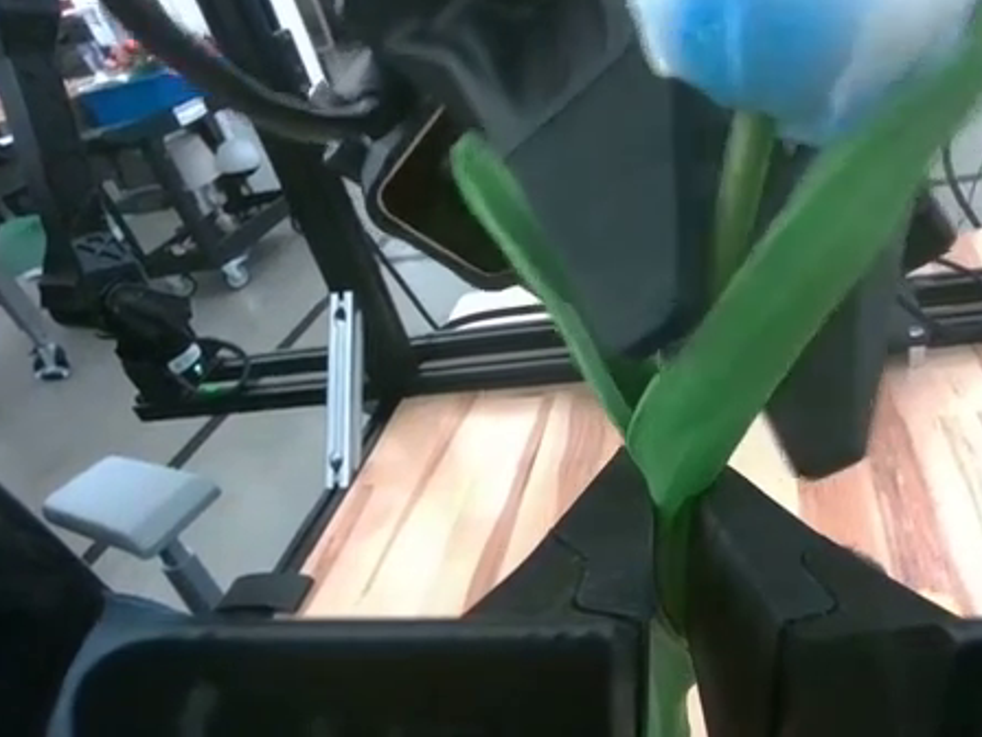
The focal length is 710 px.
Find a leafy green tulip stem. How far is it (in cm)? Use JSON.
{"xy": [752, 128], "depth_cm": 8.4}
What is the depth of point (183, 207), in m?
3.210
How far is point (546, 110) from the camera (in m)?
0.104
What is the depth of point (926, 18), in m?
0.075
